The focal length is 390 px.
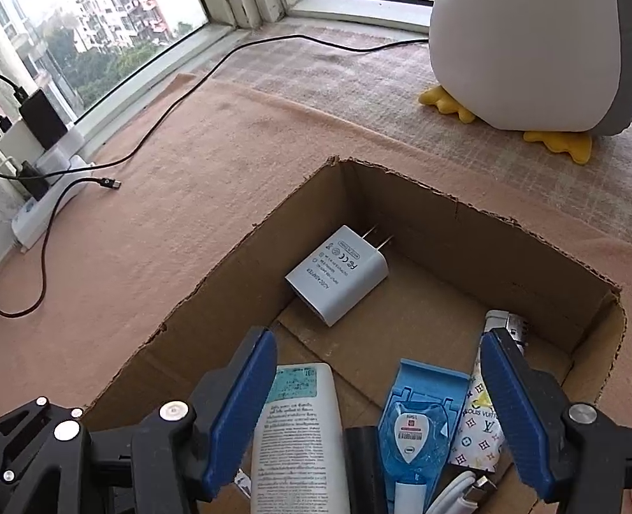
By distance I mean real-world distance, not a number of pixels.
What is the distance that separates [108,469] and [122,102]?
0.518 metres

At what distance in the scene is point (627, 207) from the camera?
0.207 m

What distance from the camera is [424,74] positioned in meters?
0.343

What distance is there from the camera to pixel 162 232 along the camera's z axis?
316 mm

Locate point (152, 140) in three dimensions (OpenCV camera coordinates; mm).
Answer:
(-191, -127, 410)

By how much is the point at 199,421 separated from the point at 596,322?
0.163 meters

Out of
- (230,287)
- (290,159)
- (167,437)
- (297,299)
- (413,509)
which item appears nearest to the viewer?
(167,437)

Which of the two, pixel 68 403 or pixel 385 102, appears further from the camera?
pixel 385 102

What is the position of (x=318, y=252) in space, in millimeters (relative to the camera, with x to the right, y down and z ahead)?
(2, -3, 221)

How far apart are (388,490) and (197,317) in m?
0.124

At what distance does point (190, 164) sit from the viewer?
0.357m

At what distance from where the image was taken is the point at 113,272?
310 millimetres

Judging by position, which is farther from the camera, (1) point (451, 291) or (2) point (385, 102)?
(2) point (385, 102)

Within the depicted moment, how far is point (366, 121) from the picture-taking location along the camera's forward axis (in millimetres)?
323

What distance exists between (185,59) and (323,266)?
44.7cm

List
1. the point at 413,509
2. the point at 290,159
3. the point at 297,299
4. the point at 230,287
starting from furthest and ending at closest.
the point at 290,159 → the point at 297,299 → the point at 230,287 → the point at 413,509

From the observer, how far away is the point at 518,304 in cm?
18.0

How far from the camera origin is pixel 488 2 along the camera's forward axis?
0.203 m

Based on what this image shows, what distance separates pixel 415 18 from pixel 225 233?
32.3 centimetres

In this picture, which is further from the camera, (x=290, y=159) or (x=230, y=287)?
(x=290, y=159)

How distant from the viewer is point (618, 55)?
0.574 feet

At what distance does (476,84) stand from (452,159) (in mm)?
61

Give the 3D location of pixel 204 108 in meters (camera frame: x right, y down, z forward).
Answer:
(-0.131, -0.164, 0.413)
